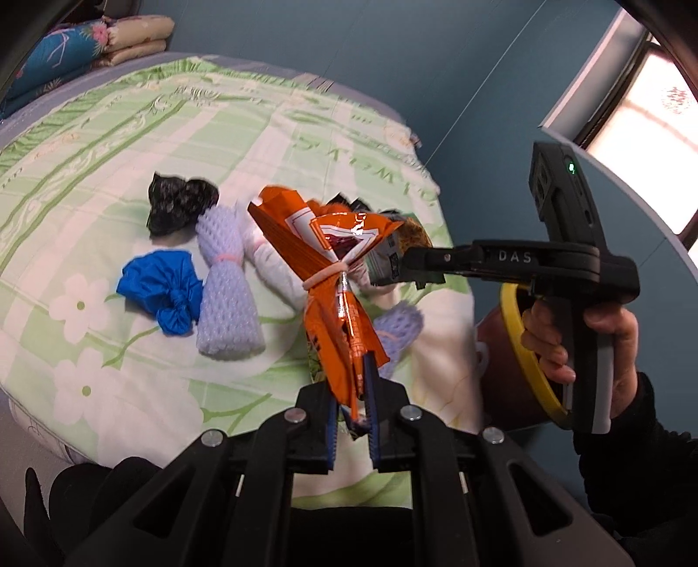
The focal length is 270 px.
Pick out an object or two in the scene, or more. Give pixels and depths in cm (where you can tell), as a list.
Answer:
- yellow-rimmed bin (521, 353)
- orange snack wrapper (324, 312): 12.8 cm
- blue bag (162, 292): 16.9 cm

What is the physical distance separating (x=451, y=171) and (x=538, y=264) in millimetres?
1428

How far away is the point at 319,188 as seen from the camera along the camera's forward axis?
40.0cm

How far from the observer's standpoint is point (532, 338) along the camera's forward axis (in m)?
0.18

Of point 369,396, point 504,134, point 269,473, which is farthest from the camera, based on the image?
point 504,134

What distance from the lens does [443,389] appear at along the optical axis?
0.26 m

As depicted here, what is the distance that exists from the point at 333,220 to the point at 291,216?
2.7 centimetres

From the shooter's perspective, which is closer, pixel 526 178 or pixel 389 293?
pixel 389 293

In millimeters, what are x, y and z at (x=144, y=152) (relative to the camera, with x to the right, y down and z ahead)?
(-330, -232, 291)

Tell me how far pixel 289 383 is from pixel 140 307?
143mm

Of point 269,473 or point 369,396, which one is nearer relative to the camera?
point 269,473

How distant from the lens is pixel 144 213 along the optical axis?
0.23m

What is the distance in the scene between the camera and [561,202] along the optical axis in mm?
128

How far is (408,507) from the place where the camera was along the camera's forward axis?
0.17 meters

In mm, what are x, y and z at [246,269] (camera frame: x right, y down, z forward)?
(-100, -26, 248)

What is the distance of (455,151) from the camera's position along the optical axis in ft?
4.29

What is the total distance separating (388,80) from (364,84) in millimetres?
150

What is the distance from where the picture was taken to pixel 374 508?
0.527ft
